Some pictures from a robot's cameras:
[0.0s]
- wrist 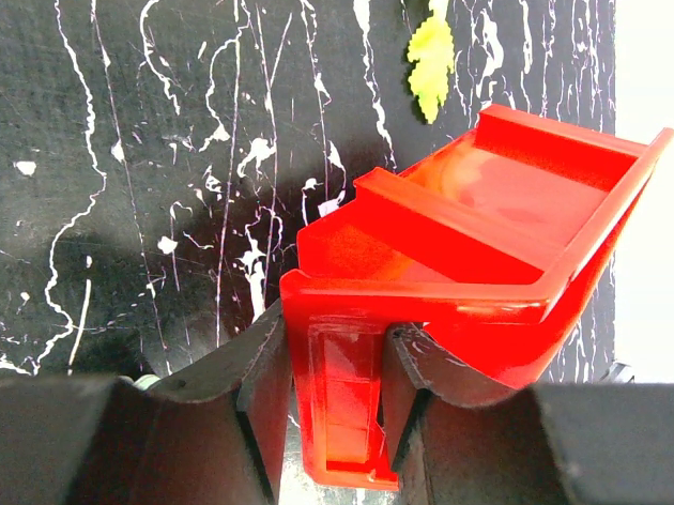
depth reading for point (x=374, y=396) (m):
0.138
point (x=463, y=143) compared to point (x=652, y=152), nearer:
point (x=652, y=152)
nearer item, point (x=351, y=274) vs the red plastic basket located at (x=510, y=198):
point (x=351, y=274)
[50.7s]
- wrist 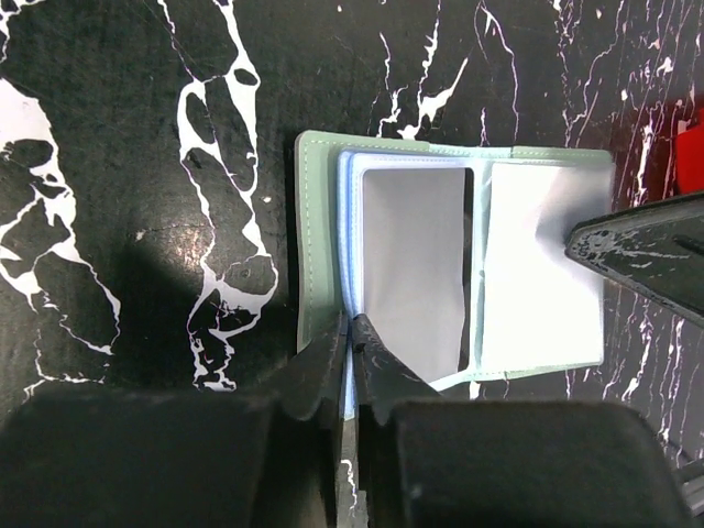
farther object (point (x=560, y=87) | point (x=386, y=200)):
point (x=560, y=87)
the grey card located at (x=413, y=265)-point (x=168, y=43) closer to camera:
point (x=168, y=43)
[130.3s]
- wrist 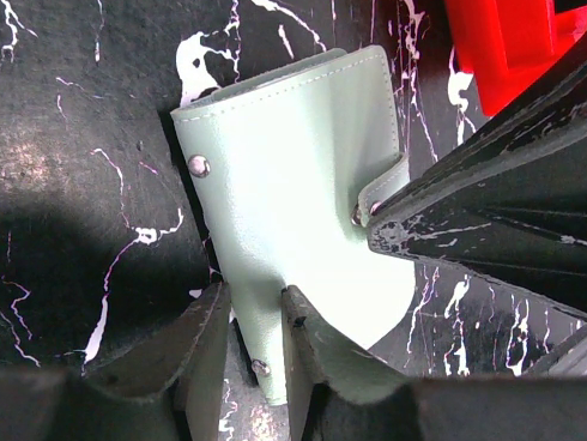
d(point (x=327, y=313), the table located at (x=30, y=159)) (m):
0.105
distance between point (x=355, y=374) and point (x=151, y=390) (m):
0.034
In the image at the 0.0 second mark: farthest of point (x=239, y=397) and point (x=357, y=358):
point (x=357, y=358)
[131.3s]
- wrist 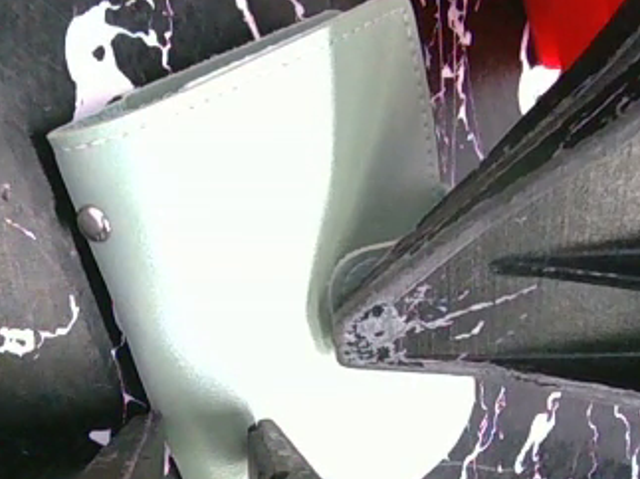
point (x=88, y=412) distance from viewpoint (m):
0.137
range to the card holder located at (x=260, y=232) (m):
0.142
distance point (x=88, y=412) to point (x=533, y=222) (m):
0.085
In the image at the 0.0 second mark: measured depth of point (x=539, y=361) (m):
0.216
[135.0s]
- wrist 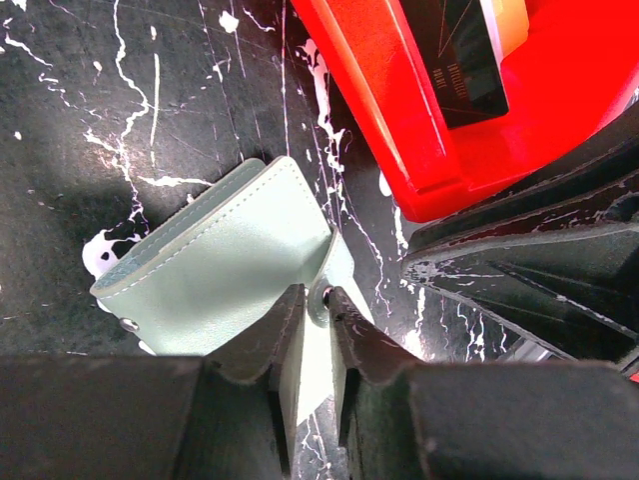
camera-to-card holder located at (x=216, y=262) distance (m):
0.132
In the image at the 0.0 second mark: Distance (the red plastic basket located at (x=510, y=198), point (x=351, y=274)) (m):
0.075
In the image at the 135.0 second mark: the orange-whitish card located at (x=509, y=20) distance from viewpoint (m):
0.204
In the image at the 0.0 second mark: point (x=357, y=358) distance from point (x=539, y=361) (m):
0.137
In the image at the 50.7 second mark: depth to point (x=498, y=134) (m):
0.194
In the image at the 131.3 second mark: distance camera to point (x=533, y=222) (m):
0.133
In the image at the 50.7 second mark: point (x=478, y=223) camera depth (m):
0.180
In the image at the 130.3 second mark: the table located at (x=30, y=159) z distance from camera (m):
0.111
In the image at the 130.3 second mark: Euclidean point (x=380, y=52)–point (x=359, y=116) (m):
0.023
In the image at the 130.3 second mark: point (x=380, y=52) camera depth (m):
0.160
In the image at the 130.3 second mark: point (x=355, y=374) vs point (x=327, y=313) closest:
point (x=355, y=374)
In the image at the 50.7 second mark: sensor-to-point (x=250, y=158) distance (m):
0.135
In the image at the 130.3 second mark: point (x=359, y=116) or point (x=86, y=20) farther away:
point (x=359, y=116)
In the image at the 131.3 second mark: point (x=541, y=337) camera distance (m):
0.144
